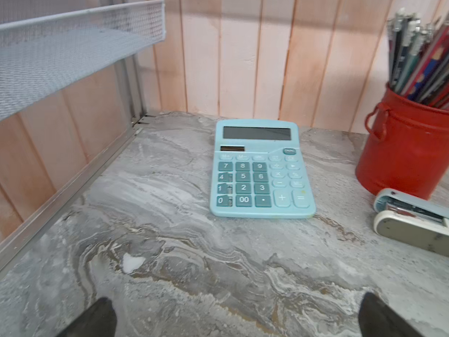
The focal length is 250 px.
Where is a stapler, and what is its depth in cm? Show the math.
Pixel: (436, 227)
Opposite edges: (431, 252), (445, 207)
Span in the image = sqrt((445 - 431)**2 + (252 - 207)**2) = 47 px
Real span ~ 4.6 cm
Distance = focal length * real span / span in the image = 250 * 4.6 / 47 = 24.5 cm
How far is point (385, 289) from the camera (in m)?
0.212
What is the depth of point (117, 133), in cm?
42.8
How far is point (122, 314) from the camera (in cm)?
18.9
